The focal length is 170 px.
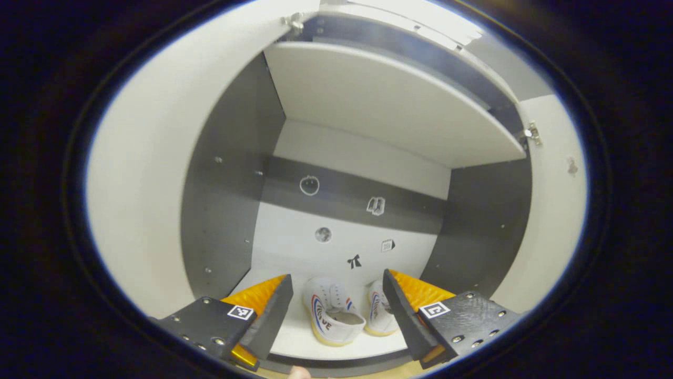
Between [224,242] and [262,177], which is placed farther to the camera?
[262,177]

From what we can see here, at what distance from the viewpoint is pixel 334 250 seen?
15.35 inches

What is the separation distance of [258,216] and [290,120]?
10.67 inches

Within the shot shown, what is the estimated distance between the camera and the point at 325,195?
1.256 feet

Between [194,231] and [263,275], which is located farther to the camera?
[263,275]

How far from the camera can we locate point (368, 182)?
398 mm

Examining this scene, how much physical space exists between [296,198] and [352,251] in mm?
203

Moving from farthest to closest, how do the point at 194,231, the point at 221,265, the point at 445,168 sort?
the point at 445,168 > the point at 221,265 > the point at 194,231

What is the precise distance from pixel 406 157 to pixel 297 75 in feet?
1.133

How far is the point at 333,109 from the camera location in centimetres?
30.7

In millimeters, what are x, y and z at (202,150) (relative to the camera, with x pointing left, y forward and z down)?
(124, 116, -45)

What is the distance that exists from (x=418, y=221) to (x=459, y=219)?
122 millimetres

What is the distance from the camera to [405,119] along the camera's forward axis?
0.916 ft

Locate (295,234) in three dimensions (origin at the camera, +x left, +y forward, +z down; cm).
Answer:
(9.2, 37.5, 11.0)

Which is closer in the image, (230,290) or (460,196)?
(230,290)

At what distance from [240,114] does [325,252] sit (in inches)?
14.45

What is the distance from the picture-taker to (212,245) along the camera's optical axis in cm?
16.6

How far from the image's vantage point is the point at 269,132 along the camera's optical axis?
295mm

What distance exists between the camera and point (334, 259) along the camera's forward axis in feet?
1.281

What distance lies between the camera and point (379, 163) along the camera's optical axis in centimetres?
40.2

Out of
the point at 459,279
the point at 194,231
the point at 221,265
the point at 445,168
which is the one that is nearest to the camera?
the point at 194,231

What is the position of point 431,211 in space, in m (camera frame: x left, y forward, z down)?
(-0.278, 0.426, 0.062)

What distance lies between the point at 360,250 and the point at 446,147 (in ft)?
1.195
